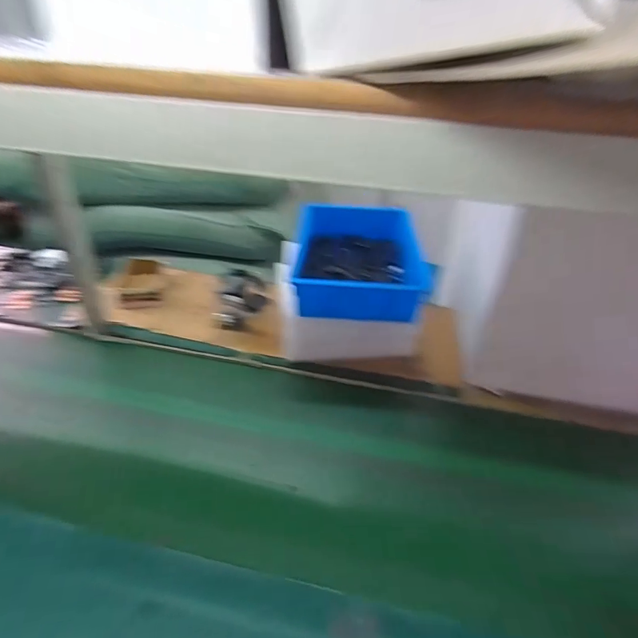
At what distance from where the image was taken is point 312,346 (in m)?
1.042

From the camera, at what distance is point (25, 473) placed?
63.2 centimetres

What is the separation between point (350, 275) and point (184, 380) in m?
0.422

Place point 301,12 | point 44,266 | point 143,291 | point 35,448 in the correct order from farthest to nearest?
1. point 44,266
2. point 143,291
3. point 35,448
4. point 301,12

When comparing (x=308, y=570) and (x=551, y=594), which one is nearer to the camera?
(x=308, y=570)

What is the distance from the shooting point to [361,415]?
0.933 m

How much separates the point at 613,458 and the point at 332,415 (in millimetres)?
521

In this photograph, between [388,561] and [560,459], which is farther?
[560,459]

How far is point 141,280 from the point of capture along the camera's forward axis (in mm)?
1137

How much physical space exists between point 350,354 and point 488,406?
0.352 m

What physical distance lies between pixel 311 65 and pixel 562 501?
0.882 metres

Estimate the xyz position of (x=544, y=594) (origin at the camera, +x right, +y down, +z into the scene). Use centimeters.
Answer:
(44.2, 54.0, 80.3)

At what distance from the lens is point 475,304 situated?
939mm

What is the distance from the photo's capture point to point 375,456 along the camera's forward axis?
92.1 cm

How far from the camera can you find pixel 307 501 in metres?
0.765

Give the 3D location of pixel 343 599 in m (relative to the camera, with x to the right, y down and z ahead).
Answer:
(0.032, 0.357, 0.520)

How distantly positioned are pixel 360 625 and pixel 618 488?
49.4 cm

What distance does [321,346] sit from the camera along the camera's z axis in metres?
1.067

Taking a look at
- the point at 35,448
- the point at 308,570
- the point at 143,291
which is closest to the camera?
the point at 35,448

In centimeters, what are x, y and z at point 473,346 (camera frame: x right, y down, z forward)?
(36.4, 6.4, 96.6)

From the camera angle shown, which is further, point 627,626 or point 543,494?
point 543,494

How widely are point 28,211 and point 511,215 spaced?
2418 mm

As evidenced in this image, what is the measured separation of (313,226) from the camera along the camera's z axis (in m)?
1.090
